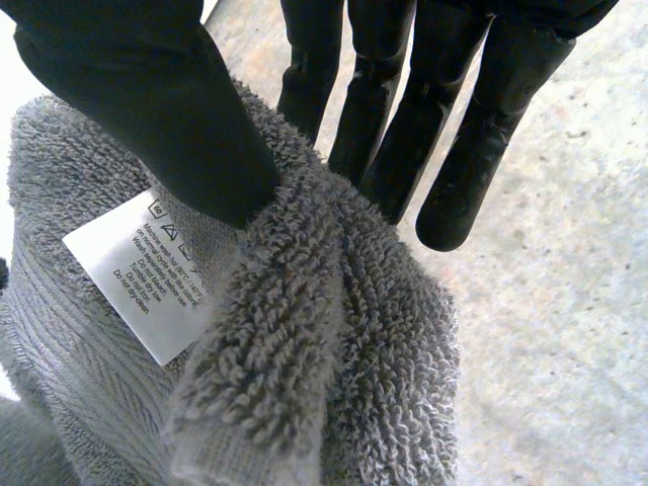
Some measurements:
What's the camera depth reading for the spot at 543,377?
(A) 0.91 meters (B) 1.41 meters (C) 0.58 meters (D) 2.20 meters
(C)
Out of the spot at 547,274 and the spot at 265,77, which is closer in?
(A) the spot at 547,274 (B) the spot at 265,77
(A)
Need depth of the spot at 582,42 from the camera.
(A) 1.19 meters (B) 0.60 meters (C) 2.36 meters
(B)
depth of the spot at 566,125
(A) 0.87 meters (B) 0.28 meters (C) 0.60 meters (D) 0.41 meters
(C)
How far is the spot at 475,282 from me, looking through this camera?
(A) 0.63 meters (B) 0.32 meters (C) 0.16 meters
(A)
How much distance lies between the spot at 265,77 and the spot at 543,377, point to point?
(A) 0.73 meters (B) 0.44 meters
(A)
